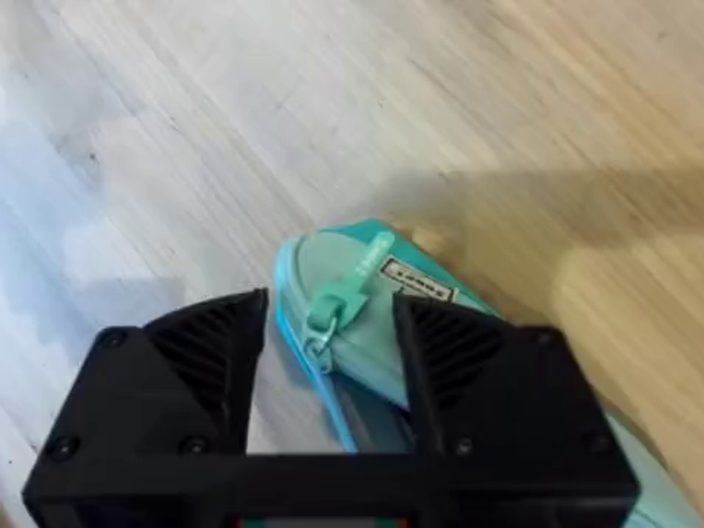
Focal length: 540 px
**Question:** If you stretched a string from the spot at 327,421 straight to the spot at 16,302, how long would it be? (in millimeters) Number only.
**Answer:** 204

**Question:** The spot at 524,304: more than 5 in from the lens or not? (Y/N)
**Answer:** Y.

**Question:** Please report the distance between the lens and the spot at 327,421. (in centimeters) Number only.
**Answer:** 28.7

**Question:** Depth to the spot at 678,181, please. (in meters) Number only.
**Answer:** 0.249

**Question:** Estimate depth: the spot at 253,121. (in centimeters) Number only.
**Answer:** 28.4

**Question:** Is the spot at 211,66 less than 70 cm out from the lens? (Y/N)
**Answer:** Y.

